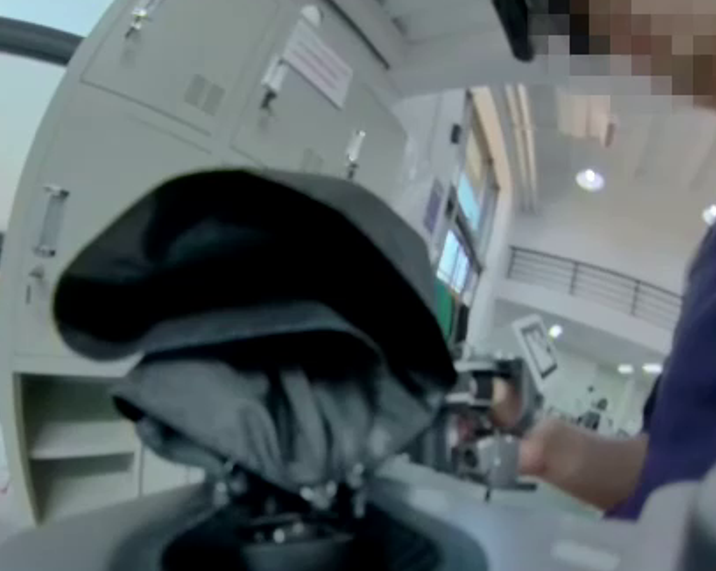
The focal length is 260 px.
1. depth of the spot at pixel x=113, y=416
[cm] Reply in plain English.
The spot at pixel x=113, y=416 sits 43.3 centimeters from the camera.
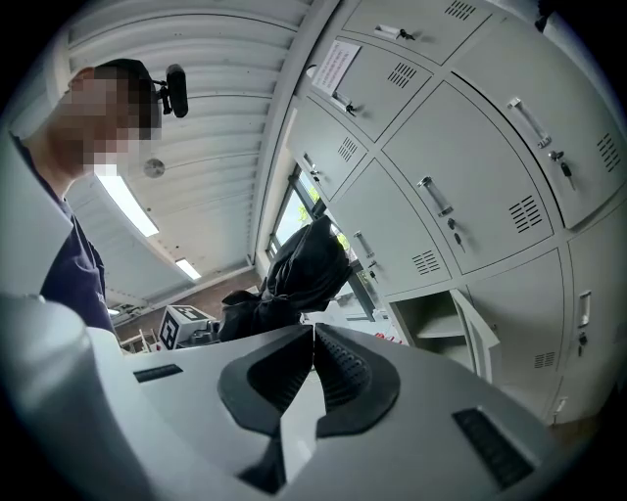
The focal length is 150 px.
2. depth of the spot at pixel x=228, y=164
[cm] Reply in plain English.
The spot at pixel x=228, y=164 sits 155.4 centimeters from the camera.
